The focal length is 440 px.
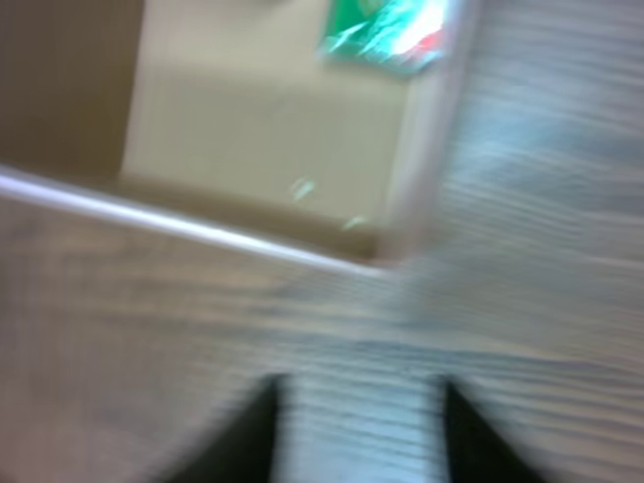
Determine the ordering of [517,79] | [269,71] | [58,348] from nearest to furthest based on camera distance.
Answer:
[517,79]
[269,71]
[58,348]

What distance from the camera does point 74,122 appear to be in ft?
0.771

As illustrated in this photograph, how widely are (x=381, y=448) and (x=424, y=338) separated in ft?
0.224

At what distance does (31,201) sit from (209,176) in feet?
0.429

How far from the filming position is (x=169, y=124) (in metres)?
0.260

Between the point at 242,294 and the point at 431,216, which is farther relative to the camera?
the point at 242,294

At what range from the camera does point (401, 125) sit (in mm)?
221

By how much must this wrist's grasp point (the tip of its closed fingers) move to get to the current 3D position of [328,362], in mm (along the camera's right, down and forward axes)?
(-3, 34, 151)

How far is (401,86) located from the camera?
0.220 meters

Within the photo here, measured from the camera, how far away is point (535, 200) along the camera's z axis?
20.7 centimetres

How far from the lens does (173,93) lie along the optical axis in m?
0.258

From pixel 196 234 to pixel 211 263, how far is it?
0.019 metres

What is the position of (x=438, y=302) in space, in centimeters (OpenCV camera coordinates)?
(6.1, 3.2, 22.5)

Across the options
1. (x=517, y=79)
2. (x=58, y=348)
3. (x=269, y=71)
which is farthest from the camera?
(x=58, y=348)

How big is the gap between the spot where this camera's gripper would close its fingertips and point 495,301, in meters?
0.147

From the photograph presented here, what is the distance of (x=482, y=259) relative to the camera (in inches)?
8.55

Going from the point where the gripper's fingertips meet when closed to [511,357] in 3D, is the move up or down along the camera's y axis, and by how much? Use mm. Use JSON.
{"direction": "down", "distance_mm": 25}

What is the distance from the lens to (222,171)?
25.3 centimetres

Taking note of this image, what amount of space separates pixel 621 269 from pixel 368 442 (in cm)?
16.1

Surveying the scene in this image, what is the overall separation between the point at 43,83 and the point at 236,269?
0.129 m

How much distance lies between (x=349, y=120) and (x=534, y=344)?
15.0 cm

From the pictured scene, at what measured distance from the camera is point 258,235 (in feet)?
0.824

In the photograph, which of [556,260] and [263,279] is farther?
[263,279]

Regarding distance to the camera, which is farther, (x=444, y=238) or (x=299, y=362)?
(x=299, y=362)

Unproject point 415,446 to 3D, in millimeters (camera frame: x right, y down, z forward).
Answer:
(52, 112, 235)

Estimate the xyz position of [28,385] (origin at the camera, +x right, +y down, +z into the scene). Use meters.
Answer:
(-0.199, 0.098, 0.309)

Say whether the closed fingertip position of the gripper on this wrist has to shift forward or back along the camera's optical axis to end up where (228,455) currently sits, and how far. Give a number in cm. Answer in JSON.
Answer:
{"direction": "back", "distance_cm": 2.9}
